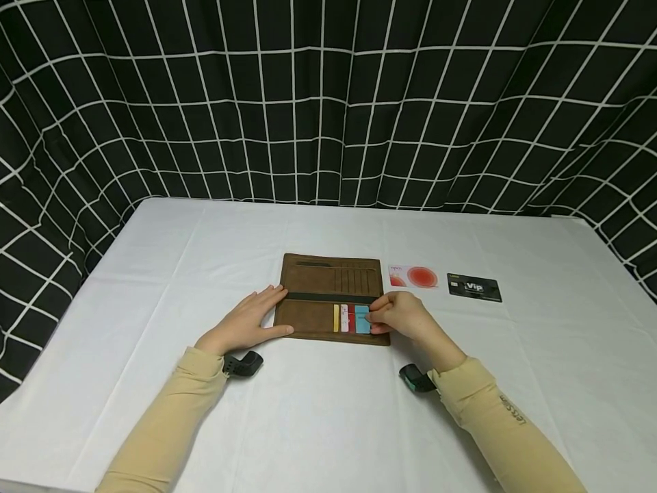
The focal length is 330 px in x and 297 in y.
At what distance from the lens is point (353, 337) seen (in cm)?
52.4

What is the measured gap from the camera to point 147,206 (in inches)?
27.81

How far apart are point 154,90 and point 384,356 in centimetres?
62.6

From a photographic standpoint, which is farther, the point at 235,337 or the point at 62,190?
the point at 62,190

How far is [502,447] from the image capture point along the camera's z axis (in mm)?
375

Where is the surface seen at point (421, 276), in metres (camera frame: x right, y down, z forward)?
(0.169, 0.061, 0.629)

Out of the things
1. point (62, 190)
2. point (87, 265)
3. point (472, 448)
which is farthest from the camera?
point (87, 265)

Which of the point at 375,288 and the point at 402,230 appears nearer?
the point at 375,288

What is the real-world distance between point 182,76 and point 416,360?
0.631 m

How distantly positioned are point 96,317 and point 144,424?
244mm

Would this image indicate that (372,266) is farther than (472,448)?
Yes

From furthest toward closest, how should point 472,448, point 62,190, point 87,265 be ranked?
point 87,265
point 62,190
point 472,448

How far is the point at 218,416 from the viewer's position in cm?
42.6

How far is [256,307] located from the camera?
50.8 centimetres

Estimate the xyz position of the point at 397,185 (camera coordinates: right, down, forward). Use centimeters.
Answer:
(14.4, -14.3, 71.8)

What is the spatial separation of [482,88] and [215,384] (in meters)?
0.640

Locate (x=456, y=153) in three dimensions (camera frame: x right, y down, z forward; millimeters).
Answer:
(237, -194, 656)

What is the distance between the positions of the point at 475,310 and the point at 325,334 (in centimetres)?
26.0

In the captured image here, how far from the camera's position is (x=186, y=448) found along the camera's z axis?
38.0cm

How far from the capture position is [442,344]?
1.407 feet

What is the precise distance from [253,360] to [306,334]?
0.099 m

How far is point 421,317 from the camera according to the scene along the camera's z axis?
460 mm

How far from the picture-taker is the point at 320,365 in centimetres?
49.2
